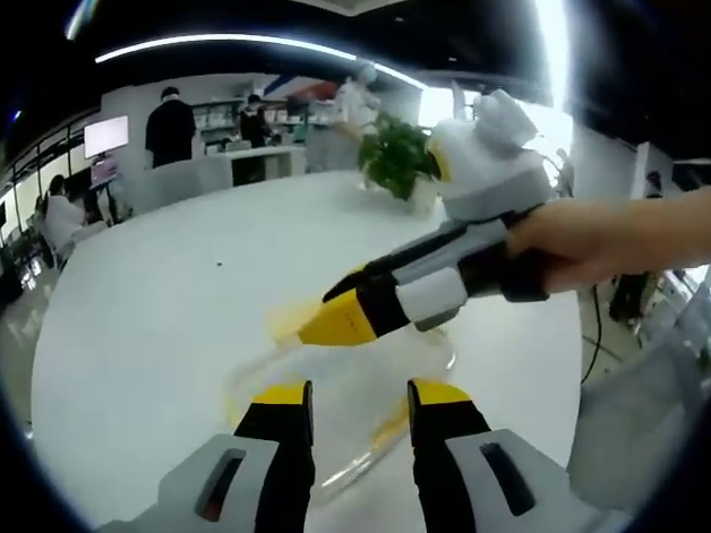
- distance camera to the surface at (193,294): 311 mm
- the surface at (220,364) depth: 221 mm
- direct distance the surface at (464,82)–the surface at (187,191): 5472 mm
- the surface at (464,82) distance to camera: 3585 mm
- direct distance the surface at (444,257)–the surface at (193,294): 359 mm
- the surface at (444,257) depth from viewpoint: 117 mm
